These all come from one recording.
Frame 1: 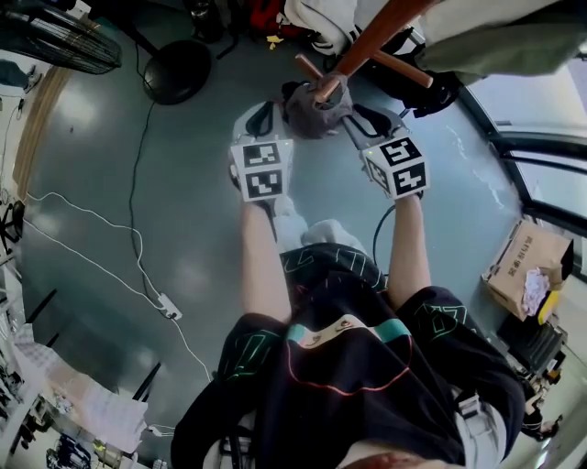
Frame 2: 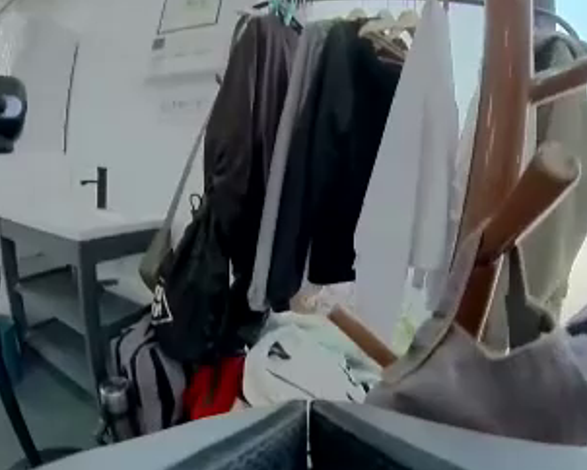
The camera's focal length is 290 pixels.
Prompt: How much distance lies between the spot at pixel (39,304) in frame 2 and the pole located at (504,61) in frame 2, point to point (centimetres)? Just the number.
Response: 138.4

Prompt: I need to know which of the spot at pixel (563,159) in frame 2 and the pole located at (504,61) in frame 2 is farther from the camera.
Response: pole located at (504,61) in frame 2

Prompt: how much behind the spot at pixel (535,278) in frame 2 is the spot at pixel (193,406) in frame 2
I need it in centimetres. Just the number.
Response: 42.6

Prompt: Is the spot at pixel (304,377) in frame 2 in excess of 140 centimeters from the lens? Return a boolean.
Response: false

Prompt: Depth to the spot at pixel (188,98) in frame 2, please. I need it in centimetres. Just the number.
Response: 100.7

